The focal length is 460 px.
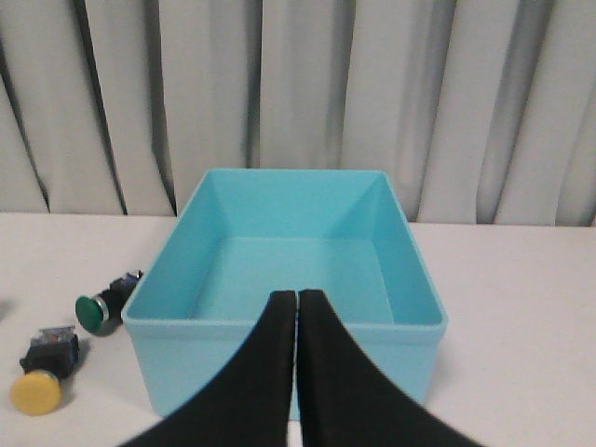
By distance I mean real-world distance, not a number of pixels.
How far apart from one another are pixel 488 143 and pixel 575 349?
288 mm

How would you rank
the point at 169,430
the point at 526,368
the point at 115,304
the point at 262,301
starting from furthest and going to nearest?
the point at 262,301
the point at 115,304
the point at 526,368
the point at 169,430

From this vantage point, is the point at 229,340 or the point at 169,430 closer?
the point at 169,430

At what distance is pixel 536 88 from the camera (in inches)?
22.58

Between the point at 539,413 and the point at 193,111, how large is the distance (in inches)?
20.22

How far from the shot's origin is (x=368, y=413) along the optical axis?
2.53 inches

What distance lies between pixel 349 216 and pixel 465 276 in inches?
6.40

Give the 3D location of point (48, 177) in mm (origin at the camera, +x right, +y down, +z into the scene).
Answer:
(-373, -53, 700)

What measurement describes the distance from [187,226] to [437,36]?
384 millimetres

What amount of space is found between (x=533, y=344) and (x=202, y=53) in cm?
49.3

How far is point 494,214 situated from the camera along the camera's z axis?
0.689 m

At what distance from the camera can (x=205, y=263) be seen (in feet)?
1.821

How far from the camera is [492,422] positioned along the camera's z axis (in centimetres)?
37.7

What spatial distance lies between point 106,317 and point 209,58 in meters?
0.327

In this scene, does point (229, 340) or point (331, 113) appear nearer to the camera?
point (229, 340)

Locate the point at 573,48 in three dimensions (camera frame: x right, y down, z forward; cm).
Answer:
(32.6, -19.2, 54.1)

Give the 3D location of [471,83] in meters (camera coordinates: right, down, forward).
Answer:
(0.218, -0.159, 0.570)

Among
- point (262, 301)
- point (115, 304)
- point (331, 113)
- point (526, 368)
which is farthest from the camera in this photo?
point (331, 113)

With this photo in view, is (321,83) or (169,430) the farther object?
(321,83)

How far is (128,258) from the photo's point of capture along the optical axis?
599mm

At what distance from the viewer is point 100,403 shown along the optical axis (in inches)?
15.37

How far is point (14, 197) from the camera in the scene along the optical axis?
0.707 meters

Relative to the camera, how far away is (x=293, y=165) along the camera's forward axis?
65.1cm
